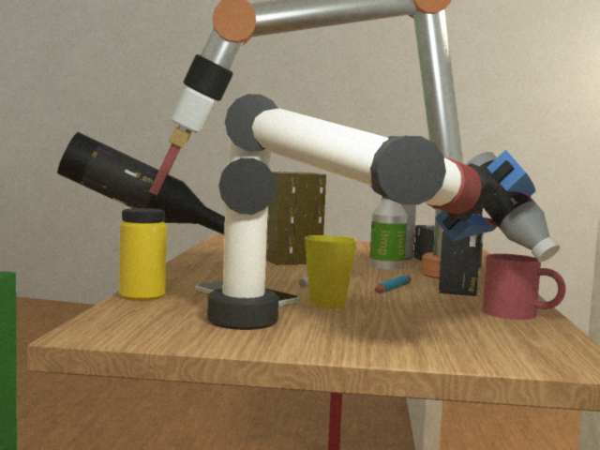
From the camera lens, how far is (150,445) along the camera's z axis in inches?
104.68

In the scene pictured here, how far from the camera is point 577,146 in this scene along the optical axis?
4.01 metres

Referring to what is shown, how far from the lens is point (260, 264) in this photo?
2.783ft

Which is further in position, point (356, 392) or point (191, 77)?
point (191, 77)

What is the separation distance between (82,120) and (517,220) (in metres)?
4.28

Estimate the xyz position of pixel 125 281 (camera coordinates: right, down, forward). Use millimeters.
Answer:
(-234, 76, 953)

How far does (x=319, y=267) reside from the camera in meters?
0.95

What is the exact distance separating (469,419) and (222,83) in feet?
7.71

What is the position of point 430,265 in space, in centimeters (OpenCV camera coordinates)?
(22.4, 7.0, 121.8)

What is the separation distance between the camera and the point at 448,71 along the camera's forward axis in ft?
3.89

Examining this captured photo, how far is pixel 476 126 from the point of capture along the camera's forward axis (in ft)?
13.53

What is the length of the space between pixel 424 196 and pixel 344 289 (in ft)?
1.04

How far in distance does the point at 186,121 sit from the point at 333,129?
0.42 m

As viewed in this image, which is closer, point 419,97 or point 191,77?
point 191,77

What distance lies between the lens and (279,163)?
4425 mm

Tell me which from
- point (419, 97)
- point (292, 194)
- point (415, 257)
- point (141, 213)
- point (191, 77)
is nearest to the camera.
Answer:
point (141, 213)

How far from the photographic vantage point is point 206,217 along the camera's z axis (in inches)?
46.42
